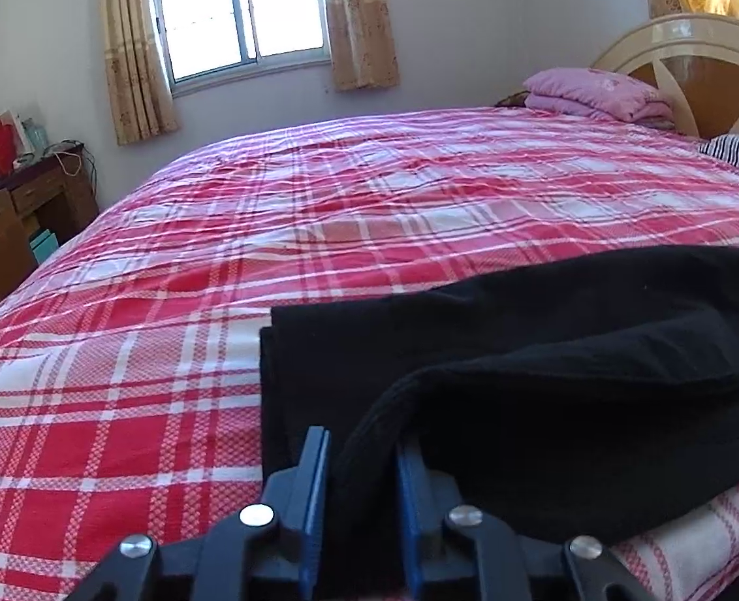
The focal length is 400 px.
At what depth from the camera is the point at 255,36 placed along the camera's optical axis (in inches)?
75.82

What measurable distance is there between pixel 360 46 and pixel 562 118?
127.8 cm

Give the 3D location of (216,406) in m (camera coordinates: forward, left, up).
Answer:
(0.166, 0.068, -0.046)

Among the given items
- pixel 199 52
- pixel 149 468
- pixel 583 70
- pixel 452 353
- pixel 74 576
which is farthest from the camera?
pixel 199 52

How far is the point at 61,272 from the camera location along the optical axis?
33.9 cm

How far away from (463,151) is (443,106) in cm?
183.1

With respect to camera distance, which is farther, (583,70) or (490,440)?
(583,70)

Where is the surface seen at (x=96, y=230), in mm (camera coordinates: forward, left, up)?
(447, 364, 103)

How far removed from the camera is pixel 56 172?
1.621 meters

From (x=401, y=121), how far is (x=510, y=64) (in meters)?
1.629

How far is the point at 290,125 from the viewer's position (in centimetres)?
215.2

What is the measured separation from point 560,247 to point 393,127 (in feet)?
2.523

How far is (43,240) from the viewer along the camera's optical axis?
5.187ft

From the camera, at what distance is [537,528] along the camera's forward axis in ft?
0.351

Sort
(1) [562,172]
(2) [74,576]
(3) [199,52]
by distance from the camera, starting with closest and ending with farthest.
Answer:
1. (2) [74,576]
2. (1) [562,172]
3. (3) [199,52]

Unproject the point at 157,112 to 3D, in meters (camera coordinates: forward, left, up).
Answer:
(1.898, 1.191, 1.106)

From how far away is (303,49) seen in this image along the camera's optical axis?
1.999m

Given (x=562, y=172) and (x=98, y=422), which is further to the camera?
(x=562, y=172)

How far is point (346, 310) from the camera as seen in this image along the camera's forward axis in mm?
206

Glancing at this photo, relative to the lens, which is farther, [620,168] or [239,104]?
[239,104]

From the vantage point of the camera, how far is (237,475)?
135mm

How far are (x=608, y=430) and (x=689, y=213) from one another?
16.79 inches

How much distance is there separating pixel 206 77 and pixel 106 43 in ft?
2.272
